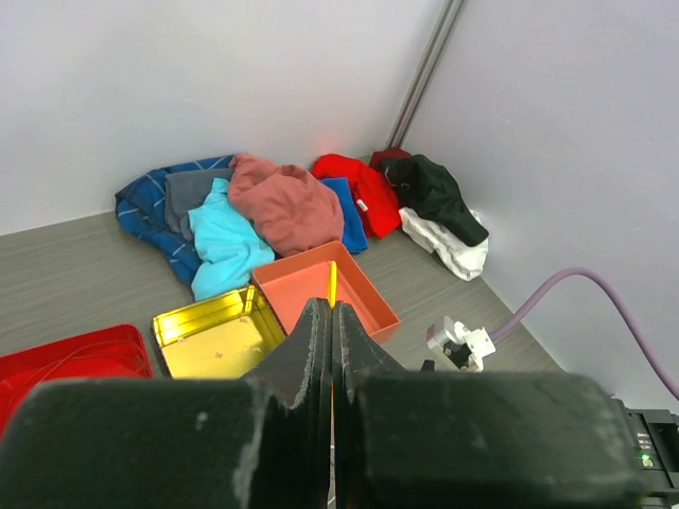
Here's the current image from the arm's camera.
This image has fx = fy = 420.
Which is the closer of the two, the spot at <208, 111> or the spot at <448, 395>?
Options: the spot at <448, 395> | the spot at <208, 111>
the spot at <448, 395>
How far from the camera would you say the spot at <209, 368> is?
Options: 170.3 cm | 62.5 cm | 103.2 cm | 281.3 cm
62.5 cm
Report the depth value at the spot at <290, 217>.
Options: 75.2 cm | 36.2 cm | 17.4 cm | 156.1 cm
75.2 cm
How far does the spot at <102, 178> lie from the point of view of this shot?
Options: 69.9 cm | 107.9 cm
69.9 cm
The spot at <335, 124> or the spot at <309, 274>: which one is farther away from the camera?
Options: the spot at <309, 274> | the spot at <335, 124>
the spot at <335, 124>
